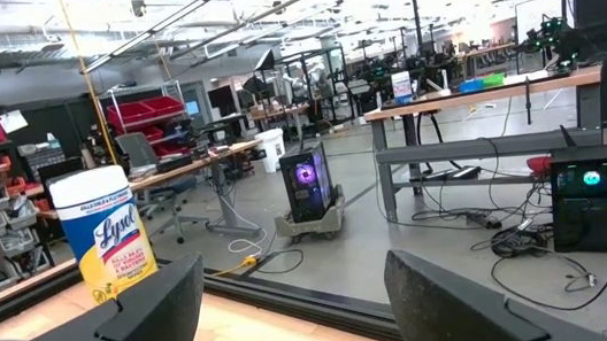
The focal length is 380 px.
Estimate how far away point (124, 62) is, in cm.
470.3
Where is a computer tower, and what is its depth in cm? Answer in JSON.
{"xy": [305, 169], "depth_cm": 250.7}
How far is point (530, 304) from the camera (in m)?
1.521
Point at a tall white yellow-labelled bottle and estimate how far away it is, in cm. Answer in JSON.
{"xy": [92, 195], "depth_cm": 50.5}
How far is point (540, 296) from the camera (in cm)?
155.4
